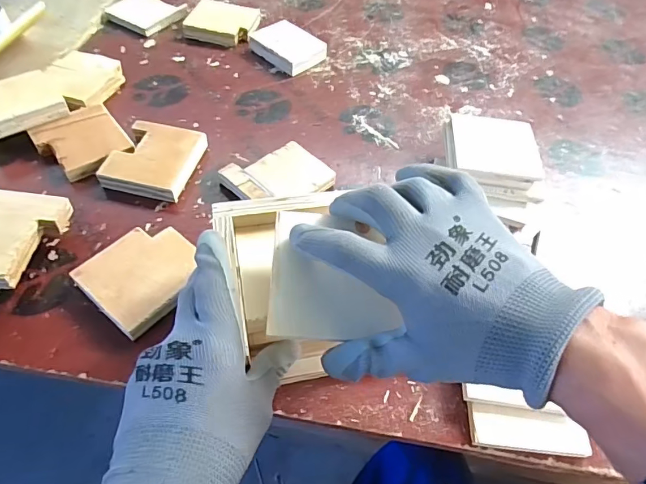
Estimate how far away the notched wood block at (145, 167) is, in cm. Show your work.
Endpoints: (95, 174), (206, 136)
Actual size ~ 12.7 cm
Size in the image = sqrt((206 - 95)**2 + (174 - 136)**2) = 117 px
Focal length ~ 440 px
Depth = focal length * actual size / size in the image = 440 * 12.7 / 117 = 47.8 cm
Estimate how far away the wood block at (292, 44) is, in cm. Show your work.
Endpoints: (257, 29), (316, 64)
Actual size ~ 9.8 cm
Size in the image = sqrt((316 - 257)**2 + (64 - 29)**2) = 69 px
Depth = focal length * actual size / size in the image = 440 * 9.8 / 69 = 62.5 cm
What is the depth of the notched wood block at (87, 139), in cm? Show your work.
Endpoints: (38, 153), (109, 112)
Actual size ~ 9.1 cm
Size in the image = sqrt((109 - 38)**2 + (153 - 112)**2) = 82 px
Depth = focal length * actual size / size in the image = 440 * 9.1 / 82 = 48.8 cm
